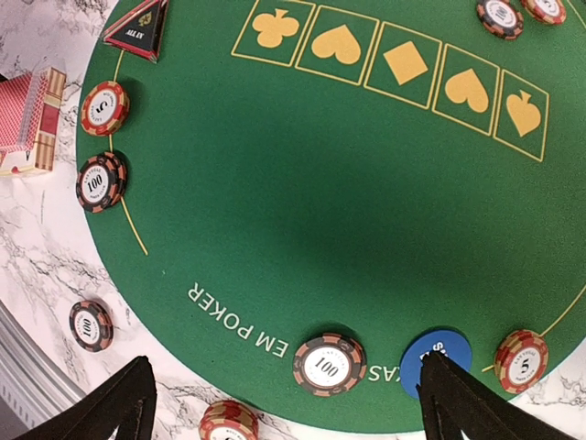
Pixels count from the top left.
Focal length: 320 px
Input: How much distance separates the camera from pixel (533, 383)?
Output: Approximately 14.5 centimetres.
Input: How much distance separates the camera from pixel (73, 309)?
Output: Approximately 19.5 centimetres.
Input: How much distance separates the camera from pixel (439, 249)?
Output: Approximately 17.2 centimetres.
Input: How much distance separates the camera from pixel (187, 381)?
Output: Approximately 19.1 centimetres.
Input: How much distance separates the camera from pixel (288, 103)?
Output: Approximately 18.6 centimetres.
